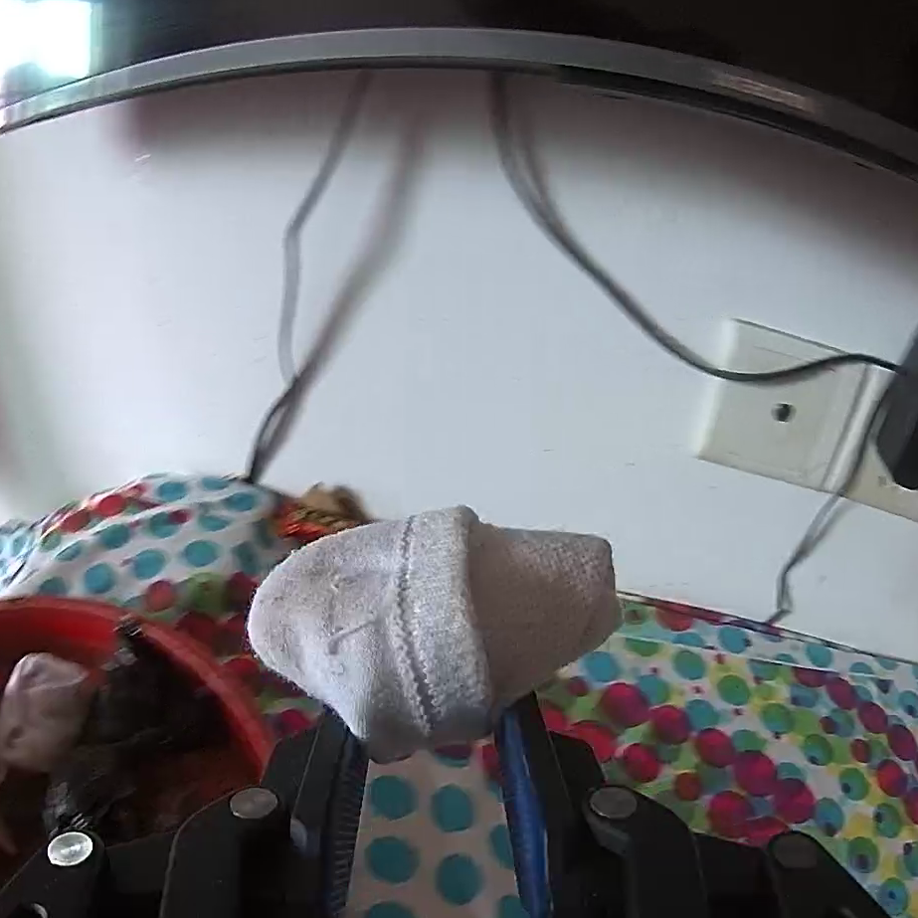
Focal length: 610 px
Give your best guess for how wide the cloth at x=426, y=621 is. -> ~1.7 inches
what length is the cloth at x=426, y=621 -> ~2.6 inches
